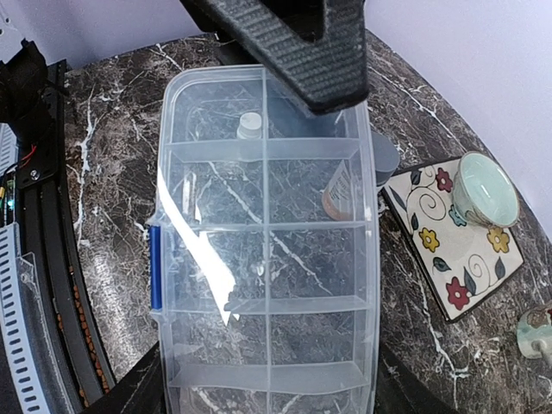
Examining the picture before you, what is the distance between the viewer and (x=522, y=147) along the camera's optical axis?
0.427 meters

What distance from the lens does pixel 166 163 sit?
8.3cm

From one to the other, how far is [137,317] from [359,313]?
25.7 centimetres

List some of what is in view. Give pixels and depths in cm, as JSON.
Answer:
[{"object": "orange bottle", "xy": [341, 191], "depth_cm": 8.1}, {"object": "blue latch", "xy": [154, 268], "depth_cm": 7.9}]

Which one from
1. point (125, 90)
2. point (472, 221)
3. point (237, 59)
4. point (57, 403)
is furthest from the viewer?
point (125, 90)

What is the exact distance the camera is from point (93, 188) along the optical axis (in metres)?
0.325

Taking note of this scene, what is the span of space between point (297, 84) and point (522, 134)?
616 millimetres

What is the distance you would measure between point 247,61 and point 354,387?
13.2cm

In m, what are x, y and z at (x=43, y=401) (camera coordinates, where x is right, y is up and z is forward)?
(-0.230, -0.198, 0.196)

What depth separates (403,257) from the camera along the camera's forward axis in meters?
0.336

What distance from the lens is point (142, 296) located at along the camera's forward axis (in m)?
0.275

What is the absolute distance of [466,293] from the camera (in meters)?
0.306

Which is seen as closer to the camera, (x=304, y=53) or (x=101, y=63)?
(x=304, y=53)

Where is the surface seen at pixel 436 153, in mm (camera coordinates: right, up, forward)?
(284, 90, 437)

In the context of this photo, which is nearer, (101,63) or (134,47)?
(101,63)

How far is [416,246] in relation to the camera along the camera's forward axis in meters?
0.327

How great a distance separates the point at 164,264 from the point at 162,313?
0.014 m

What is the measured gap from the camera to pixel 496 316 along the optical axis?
30.8 centimetres
